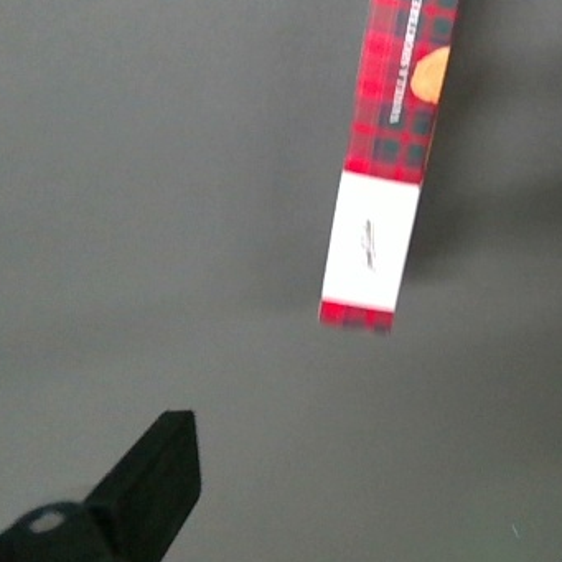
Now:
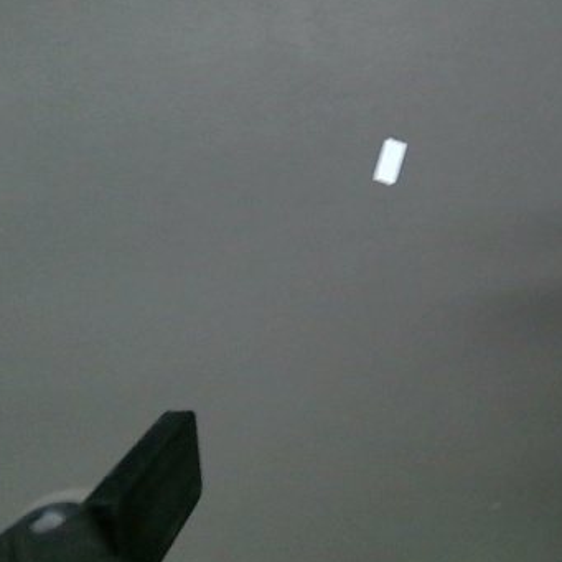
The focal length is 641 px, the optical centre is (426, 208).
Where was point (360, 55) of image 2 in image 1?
[347, 2]
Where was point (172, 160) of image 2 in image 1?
[90, 149]
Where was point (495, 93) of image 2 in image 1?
[534, 56]
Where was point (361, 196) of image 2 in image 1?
hidden
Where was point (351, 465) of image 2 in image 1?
[347, 499]
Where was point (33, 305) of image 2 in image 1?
out of view
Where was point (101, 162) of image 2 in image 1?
out of view
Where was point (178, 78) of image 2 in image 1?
[87, 35]
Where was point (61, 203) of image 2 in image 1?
out of view
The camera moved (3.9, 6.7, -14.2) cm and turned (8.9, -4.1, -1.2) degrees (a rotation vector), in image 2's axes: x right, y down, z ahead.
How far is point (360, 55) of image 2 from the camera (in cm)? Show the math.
In image 1: (347, 2)
Lens distortion: small
Corrected for the turn = (347, 2) rotated by (-8.9, 4.1, 1.2) degrees = (398, 107)
Parallax in y = 107 - 55 = 52 px
Pixels from centre = 107 - 208 = -101 px
Depth = (focal length × move down - pixels from centre × move ahead) / parallax = (641 × 6.7 - (-101) × (-14.2)) / 52 = (4294.7 - 1434.2) / 52 = 2860.5 / 52 = 55.0 cm
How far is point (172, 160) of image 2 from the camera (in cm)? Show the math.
In image 1: (90, 149)
Lens distortion: small
Corrected for the turn = (90, 149) rotated by (-8.9, 4.1, 1.2) degrees = (148, 243)
Parallax in y = 243 - 160 = 83 px
Pixels from centre = 243 - 208 = 35 px
Depth = (focal length × move down - pixels from centre × move ahead) / parallax = (641 × 6.7 - 35 × (-14.2)) / 83 = (4294.7 - (-497)) / 83 = 4791.7 / 83 = 57.7 cm
